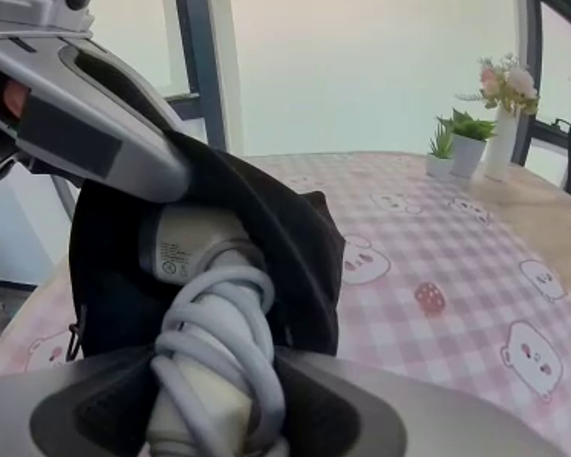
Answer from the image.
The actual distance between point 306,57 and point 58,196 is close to 1429 mm.
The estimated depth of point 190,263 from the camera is 106 mm.
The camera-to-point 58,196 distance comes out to 874 mm.
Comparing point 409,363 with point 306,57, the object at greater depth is point 306,57.
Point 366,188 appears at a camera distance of 457 mm.
